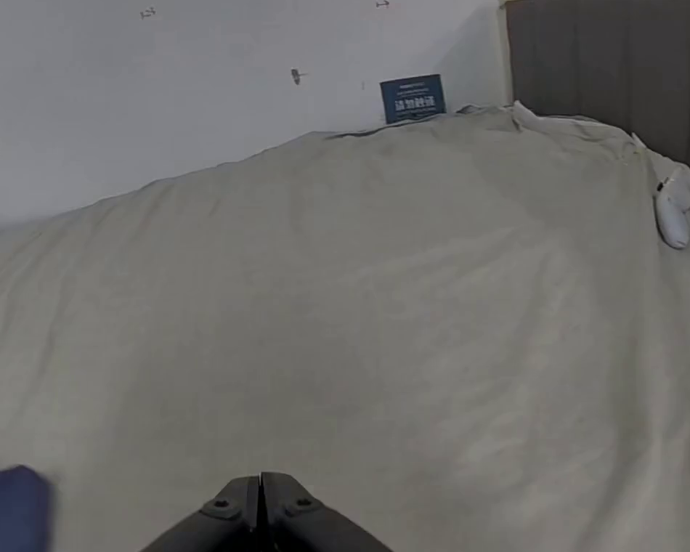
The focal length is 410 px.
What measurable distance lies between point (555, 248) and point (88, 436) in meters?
0.49

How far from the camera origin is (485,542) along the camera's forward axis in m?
0.20

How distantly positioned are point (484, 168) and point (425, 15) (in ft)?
2.14

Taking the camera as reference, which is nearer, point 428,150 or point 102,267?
point 102,267

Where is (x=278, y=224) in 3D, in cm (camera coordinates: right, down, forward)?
(-9.2, -7.3, 57.5)

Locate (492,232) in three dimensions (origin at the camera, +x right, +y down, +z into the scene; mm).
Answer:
(170, -51, 461)

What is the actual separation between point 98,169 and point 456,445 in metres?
1.21

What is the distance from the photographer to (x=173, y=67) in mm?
958

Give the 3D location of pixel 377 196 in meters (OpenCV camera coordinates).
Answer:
(0.049, -0.117, 0.604)

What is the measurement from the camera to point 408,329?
35.5 centimetres

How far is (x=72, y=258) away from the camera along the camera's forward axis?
62.3cm

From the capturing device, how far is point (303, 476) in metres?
0.25

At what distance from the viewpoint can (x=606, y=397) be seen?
0.26 metres

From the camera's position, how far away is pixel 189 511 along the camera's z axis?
0.23 m

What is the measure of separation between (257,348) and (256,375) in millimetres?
33

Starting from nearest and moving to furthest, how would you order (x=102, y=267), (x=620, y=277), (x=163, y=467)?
(x=163, y=467), (x=620, y=277), (x=102, y=267)

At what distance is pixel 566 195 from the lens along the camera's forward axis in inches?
19.85

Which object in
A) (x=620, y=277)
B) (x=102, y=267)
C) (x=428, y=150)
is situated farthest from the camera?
(x=428, y=150)

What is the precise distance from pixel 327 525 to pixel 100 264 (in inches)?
24.82

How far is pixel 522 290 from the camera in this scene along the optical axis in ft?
1.22

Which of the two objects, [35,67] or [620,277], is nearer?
[620,277]

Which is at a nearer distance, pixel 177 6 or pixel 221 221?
pixel 221 221

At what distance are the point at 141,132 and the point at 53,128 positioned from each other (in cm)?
28.7
